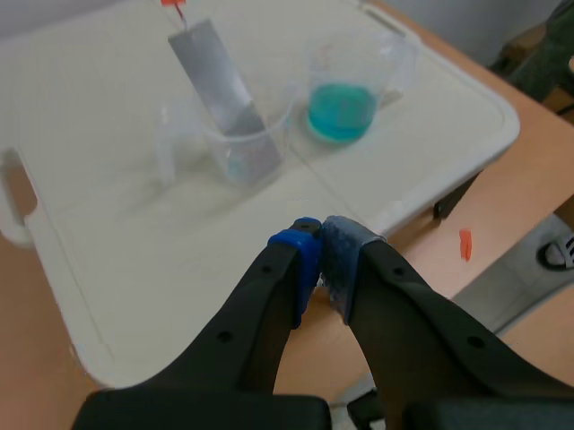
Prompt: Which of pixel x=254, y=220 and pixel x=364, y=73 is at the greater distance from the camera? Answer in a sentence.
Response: I think pixel x=364, y=73.

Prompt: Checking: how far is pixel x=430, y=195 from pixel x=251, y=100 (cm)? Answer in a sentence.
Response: They're about 20.5 cm apart.

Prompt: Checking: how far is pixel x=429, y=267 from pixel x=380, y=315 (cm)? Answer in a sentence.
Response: That's roughly 50.5 cm.

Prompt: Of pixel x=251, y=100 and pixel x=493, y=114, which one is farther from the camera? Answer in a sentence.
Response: My answer is pixel x=493, y=114.

